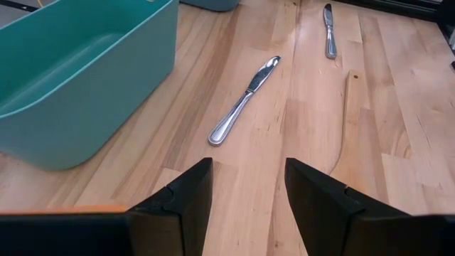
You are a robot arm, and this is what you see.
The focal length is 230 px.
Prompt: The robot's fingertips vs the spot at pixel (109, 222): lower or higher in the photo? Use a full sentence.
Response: In the photo, the robot's fingertips appear higher than the spot at pixel (109, 222).

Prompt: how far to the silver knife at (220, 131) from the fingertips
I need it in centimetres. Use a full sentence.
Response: The gap between the jaw tips and the silver knife at (220, 131) is about 19.3 cm.

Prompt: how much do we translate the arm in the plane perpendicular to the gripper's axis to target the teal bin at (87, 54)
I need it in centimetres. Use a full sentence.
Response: The alignment correction needed for the teal bin at (87, 54) in the gripper frame is 23.5 cm to the left and 4.5 cm up.

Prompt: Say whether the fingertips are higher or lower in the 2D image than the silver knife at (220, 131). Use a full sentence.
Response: The fingertips are lower in the 2D image.

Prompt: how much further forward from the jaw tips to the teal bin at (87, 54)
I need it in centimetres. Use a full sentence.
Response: In the pointing direction, the distance still to close between the jaws and the teal bin at (87, 54) is 28.2 cm.

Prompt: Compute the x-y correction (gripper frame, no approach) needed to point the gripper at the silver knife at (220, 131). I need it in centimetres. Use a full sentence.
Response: It's 2.2 cm to the left and 4.9 cm down in the gripper's frame.

